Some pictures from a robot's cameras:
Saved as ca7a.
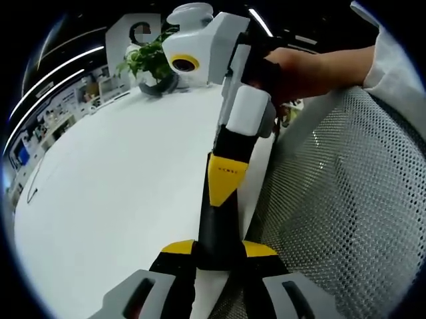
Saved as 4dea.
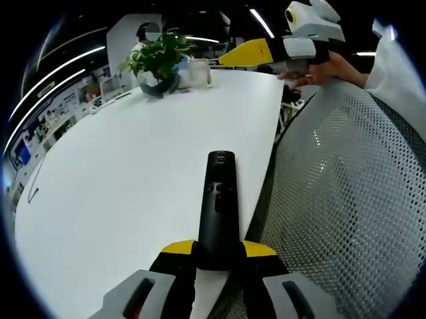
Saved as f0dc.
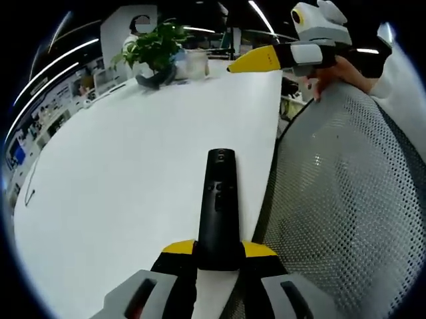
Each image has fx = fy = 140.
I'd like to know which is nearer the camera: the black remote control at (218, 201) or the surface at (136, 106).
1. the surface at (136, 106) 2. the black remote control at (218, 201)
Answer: 2
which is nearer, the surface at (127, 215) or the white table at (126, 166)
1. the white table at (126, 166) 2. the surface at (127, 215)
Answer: 2
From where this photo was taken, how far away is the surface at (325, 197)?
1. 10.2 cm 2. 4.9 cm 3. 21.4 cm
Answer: 1
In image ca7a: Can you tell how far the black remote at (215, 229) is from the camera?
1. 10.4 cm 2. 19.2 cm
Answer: 1
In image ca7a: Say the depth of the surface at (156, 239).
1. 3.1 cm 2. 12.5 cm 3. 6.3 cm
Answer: 2
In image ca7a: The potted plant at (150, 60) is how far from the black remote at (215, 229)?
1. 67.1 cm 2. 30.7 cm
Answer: 1
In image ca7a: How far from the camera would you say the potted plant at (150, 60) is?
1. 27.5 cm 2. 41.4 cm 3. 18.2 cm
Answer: 2
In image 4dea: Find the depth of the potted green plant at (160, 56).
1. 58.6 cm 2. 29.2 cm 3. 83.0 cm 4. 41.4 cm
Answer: 4
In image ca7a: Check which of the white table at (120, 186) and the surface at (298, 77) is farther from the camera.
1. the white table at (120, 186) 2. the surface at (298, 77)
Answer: 1
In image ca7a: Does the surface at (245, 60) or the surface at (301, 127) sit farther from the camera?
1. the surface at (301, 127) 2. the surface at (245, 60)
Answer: 1
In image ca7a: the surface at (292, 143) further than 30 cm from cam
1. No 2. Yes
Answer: 1
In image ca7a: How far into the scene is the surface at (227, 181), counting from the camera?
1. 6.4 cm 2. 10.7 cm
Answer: 2
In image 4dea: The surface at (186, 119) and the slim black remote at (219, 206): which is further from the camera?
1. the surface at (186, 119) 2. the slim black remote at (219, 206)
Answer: 1
